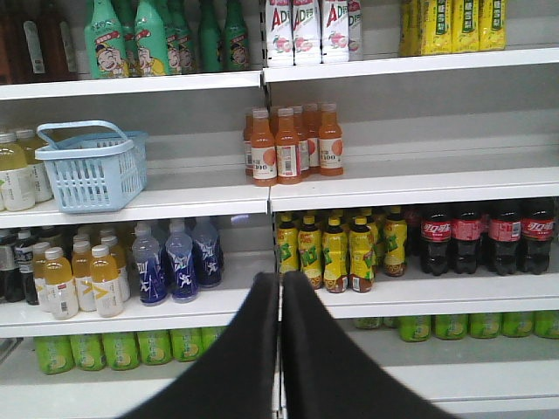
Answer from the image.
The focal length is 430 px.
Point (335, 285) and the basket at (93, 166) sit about 665 millimetres from each other.
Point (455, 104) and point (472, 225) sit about 377 millimetres from each other.
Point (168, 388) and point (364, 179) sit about 1100 millimetres from each other.
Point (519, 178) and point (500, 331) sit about 548 millimetres from each other.
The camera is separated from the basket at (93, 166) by 965 millimetres.
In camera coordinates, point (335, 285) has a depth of 1147 millimetres.
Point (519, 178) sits 1052 millimetres from the camera.
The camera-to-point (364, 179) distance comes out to 1134 millimetres.
